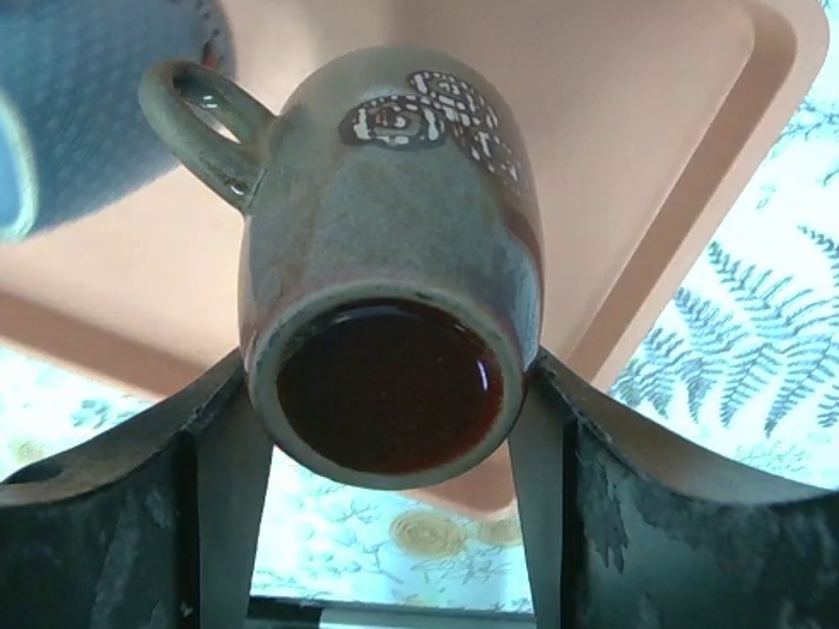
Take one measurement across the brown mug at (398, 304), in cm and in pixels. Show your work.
Actual size: about 8.3 cm
Edges: (315, 73), (459, 472)
Size in pixels = sqrt((459 - 315)^2 + (472 - 73)^2) = 424 px
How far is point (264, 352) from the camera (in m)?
0.10
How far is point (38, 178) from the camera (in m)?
0.15
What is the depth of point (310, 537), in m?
0.36
